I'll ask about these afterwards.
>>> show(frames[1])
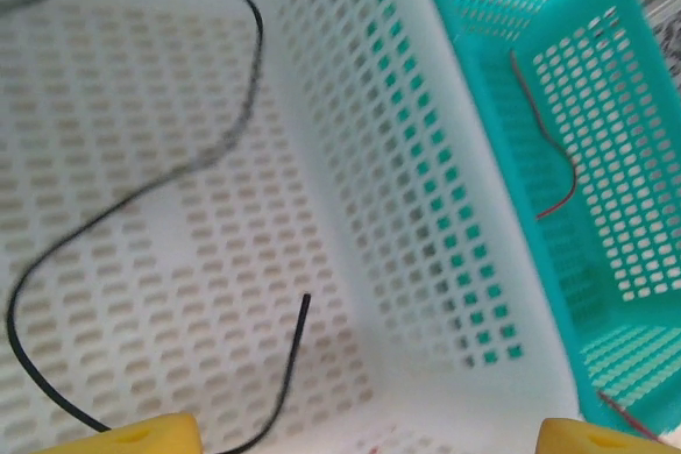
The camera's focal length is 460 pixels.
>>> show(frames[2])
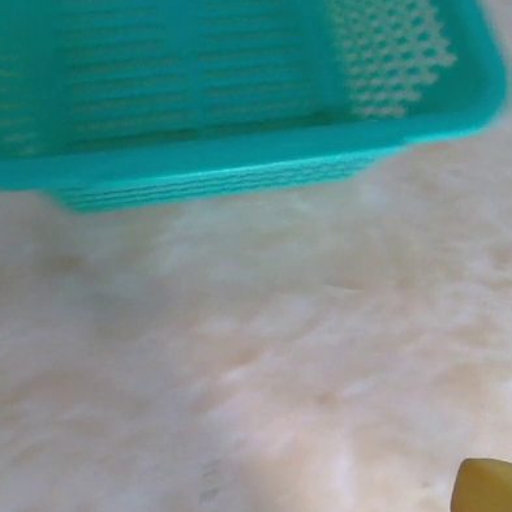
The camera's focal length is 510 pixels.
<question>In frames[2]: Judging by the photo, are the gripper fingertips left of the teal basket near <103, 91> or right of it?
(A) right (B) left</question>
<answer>A</answer>
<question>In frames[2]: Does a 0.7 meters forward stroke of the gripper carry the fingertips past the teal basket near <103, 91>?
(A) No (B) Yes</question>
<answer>B</answer>
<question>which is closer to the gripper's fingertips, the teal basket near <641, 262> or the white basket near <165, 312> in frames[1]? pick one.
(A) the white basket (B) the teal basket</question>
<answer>A</answer>
